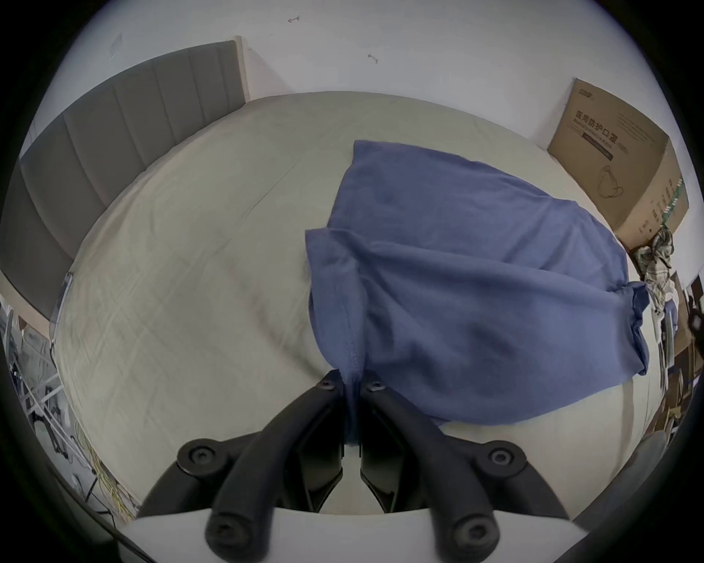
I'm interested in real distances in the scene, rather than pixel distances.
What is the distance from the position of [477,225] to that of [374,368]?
6.95 inches

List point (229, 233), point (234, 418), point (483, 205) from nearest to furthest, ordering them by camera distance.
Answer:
point (234, 418)
point (229, 233)
point (483, 205)

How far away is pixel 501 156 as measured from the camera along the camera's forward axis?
0.33 metres

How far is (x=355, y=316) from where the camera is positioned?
0.12m

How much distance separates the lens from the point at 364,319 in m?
0.13

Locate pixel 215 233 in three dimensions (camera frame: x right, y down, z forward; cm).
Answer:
(-14.0, -5.0, 17.8)

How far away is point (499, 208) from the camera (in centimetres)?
20.7

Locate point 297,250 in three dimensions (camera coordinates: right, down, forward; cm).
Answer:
(-4.6, -2.6, 16.8)

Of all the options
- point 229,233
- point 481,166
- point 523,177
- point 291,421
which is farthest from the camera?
point 523,177

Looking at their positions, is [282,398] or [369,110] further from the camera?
[369,110]

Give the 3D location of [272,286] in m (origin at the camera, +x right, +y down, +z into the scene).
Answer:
(-0.061, 0.003, 0.150)

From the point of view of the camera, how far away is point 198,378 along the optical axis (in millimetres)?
111

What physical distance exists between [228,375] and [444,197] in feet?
0.86

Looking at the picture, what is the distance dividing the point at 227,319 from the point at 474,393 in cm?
18.2

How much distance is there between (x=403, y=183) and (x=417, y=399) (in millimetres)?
214

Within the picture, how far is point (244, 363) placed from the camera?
12.0 cm

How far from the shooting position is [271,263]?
161mm

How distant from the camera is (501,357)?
4.63 inches

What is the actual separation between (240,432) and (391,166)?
298mm

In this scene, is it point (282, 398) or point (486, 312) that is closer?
point (282, 398)

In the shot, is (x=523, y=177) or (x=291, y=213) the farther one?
(x=523, y=177)

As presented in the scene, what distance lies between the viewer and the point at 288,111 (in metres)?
0.42

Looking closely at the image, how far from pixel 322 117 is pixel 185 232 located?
390mm
